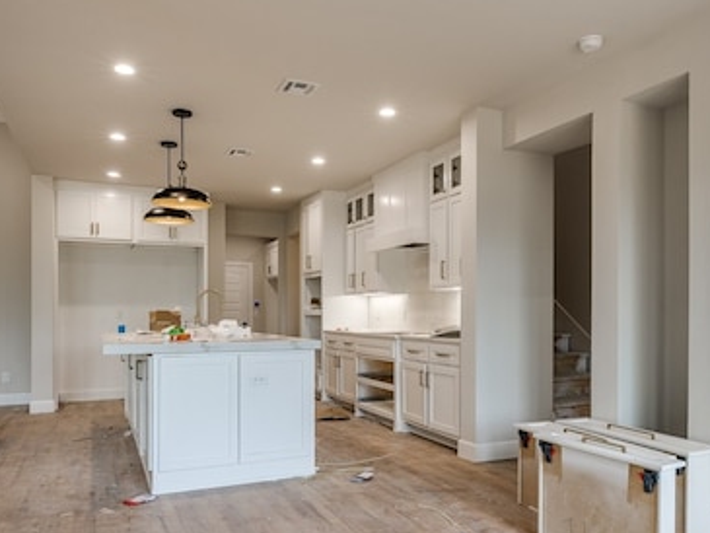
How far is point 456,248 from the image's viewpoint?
4.88 meters

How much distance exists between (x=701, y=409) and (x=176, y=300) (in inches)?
264

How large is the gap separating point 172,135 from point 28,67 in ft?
4.83

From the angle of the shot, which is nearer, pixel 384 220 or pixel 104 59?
pixel 104 59

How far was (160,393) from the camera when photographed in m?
3.55

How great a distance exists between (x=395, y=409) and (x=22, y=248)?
502cm

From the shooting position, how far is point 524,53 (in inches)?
143

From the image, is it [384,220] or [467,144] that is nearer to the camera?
[467,144]

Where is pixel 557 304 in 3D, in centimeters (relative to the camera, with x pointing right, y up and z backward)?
(218, -42, -597)

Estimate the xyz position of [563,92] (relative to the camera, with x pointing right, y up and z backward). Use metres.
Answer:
(1.43, 1.17, -3.95)

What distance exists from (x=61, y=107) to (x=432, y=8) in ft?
10.2

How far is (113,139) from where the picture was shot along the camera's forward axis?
5.53 m

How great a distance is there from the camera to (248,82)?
4155 mm

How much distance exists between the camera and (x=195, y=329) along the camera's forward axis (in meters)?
5.02

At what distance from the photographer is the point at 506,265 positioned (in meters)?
4.40

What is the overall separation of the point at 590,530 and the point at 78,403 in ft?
21.7

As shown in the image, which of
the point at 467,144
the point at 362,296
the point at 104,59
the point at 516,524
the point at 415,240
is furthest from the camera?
the point at 362,296

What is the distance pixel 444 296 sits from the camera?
602cm

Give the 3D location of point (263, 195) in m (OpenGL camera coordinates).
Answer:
(-1.20, 0.91, -7.92)

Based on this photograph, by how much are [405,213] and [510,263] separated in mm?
1633

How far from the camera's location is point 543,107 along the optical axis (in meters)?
4.11

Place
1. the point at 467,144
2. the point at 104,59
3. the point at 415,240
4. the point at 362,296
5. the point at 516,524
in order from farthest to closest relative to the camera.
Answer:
the point at 362,296 → the point at 415,240 → the point at 467,144 → the point at 104,59 → the point at 516,524

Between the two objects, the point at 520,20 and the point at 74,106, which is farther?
the point at 74,106
